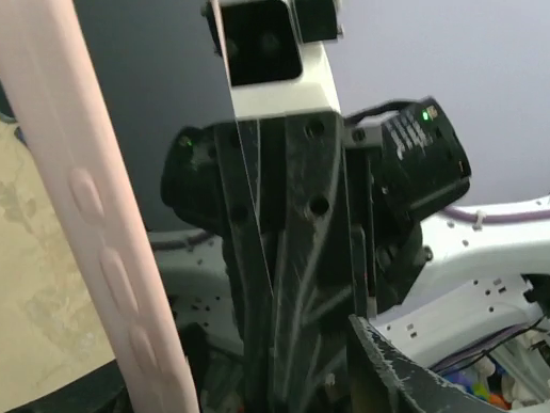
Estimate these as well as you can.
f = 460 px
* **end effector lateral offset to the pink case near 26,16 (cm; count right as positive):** -2
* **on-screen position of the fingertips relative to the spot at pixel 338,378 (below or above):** above
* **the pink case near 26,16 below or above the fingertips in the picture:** above
